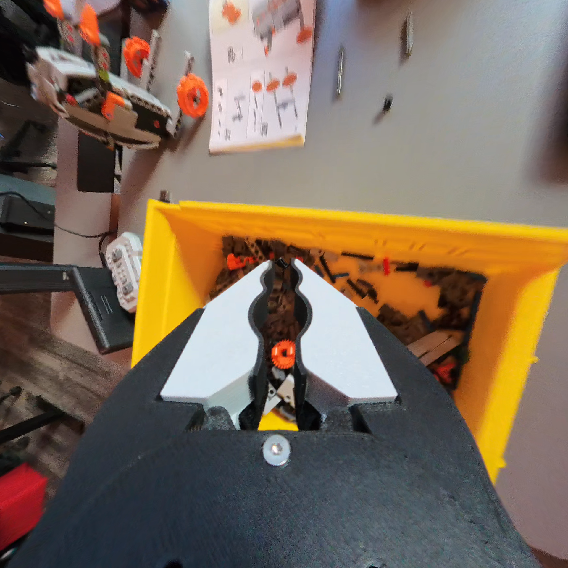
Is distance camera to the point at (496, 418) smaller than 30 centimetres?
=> Yep
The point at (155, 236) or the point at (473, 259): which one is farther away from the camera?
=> The point at (155, 236)
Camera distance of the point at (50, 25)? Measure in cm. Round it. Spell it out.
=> One hundred forty-four centimetres
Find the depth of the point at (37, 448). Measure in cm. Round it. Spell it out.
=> One hundred ninety centimetres
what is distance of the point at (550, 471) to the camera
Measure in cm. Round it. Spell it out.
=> Nineteen centimetres
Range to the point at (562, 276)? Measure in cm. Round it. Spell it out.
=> Eighteen centimetres
